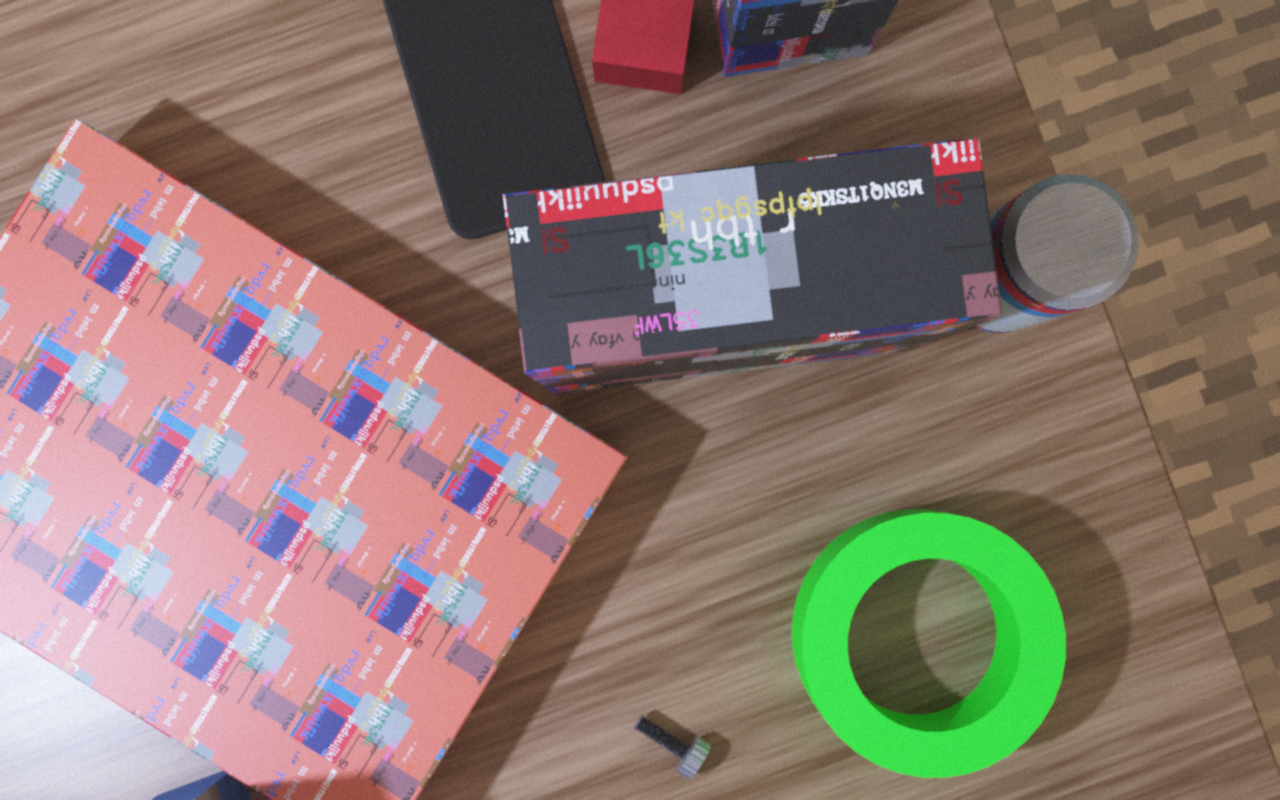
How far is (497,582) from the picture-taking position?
70.6 cm

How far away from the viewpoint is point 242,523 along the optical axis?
707 millimetres

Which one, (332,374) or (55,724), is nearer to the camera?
(332,374)

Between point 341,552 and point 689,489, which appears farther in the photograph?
point 689,489

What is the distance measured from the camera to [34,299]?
2.329ft

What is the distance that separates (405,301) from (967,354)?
0.265 metres

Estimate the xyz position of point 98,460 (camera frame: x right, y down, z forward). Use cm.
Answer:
(-23.5, 2.6, 70.8)

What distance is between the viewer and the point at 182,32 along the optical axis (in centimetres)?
77.0

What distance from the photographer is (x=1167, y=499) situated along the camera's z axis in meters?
0.764

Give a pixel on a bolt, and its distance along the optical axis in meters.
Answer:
(676, 746), 0.748 meters

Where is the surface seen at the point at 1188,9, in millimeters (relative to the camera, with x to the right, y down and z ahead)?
(574, -408, 1705)

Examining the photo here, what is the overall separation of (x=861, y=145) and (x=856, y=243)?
21.4cm

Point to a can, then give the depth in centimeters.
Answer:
(1060,250), 63.3 centimeters

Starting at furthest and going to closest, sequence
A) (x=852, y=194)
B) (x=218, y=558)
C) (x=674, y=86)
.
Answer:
(x=674, y=86), (x=218, y=558), (x=852, y=194)

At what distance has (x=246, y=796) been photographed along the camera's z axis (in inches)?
29.67

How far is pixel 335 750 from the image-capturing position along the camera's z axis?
0.704m

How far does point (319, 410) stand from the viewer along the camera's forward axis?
708 mm

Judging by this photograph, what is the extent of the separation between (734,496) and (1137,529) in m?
0.189

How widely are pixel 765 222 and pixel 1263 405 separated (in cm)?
127.8
